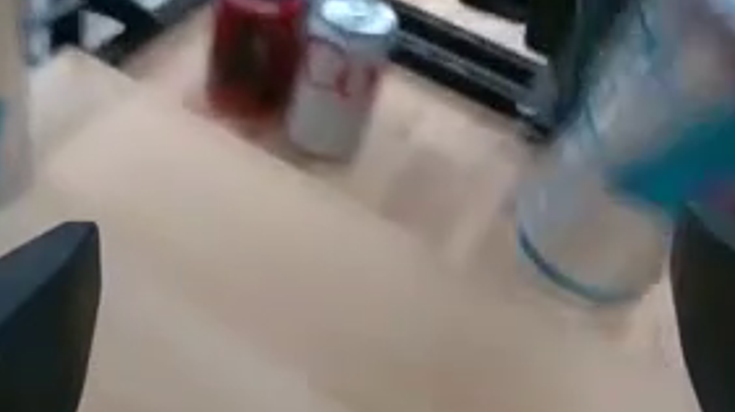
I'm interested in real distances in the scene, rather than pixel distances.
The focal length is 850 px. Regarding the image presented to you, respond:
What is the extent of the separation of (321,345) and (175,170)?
12.0 cm

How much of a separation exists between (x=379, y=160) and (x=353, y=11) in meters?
0.133

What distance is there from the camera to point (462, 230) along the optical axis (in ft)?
2.165

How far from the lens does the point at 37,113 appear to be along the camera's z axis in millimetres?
426

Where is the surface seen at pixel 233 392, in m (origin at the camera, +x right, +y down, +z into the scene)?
(-0.055, 0.075, 0.347)

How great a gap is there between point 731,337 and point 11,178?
0.345 m

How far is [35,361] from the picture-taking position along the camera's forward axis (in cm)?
8.3

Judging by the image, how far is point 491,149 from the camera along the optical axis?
2.414 ft

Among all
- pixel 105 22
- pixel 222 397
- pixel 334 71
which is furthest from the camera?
pixel 105 22

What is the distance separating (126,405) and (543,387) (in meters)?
0.180

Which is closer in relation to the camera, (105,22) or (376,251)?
(376,251)

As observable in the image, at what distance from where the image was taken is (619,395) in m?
0.397

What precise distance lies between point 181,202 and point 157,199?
12mm

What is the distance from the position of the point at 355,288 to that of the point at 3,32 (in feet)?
0.632

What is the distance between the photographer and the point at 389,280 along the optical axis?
0.410 meters

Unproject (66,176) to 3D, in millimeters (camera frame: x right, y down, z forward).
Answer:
(-148, -14, 402)

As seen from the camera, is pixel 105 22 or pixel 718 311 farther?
pixel 105 22

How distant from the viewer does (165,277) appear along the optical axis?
14.84 inches

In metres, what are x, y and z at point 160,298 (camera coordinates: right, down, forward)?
(-0.092, 0.040, 0.369)

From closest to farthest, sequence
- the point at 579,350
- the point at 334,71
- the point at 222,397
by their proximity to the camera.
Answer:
1. the point at 222,397
2. the point at 579,350
3. the point at 334,71

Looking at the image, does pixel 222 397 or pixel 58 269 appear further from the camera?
pixel 222 397

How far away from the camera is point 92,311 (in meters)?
0.103

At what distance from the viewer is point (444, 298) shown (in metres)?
0.411
